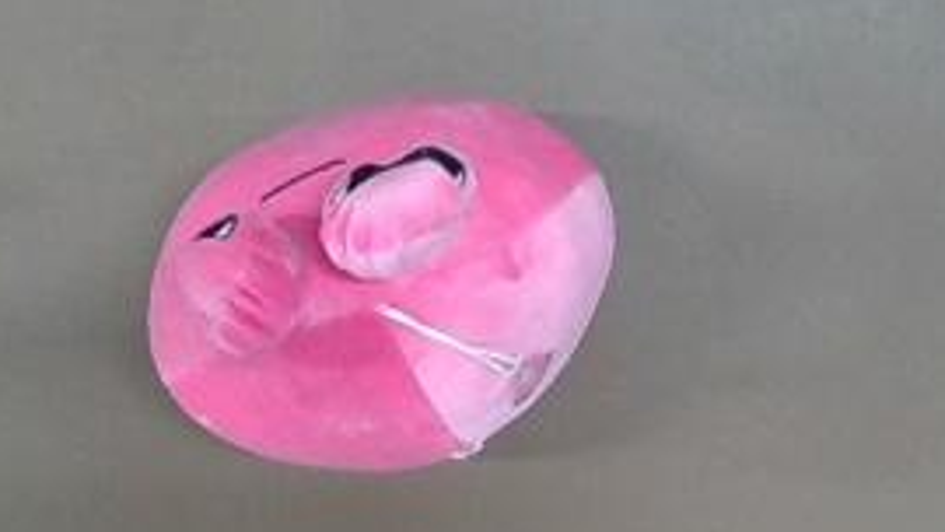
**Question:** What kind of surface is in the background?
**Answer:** A plain grey surface

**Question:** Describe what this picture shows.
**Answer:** A rounded pink plush toy with a lighter pink section, dark stitched details and a white string lies on a plain grey surface.

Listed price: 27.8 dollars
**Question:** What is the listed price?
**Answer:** The listed price is 27.8 dollars.

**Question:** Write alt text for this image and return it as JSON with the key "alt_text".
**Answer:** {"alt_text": "A round pink plush toy with a pale pink section and a white string, lying on a grey surface"}

**Question:** is the pink toy at (386, 278) over 4 inches wide
**Answer:** yes

